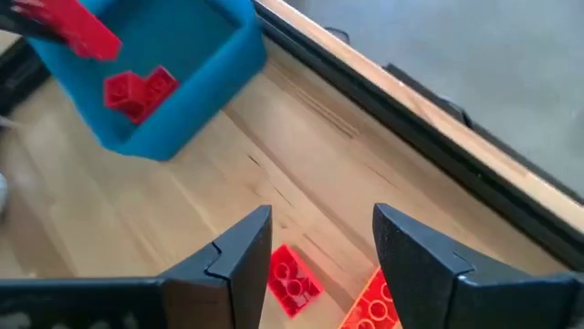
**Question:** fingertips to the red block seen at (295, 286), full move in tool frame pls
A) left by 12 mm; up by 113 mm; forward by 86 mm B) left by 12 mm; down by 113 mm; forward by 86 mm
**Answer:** B

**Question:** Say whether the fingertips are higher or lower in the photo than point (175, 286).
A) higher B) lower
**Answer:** A

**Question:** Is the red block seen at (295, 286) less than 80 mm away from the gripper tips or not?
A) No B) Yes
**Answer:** A

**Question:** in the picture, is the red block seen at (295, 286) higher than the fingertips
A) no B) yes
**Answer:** A

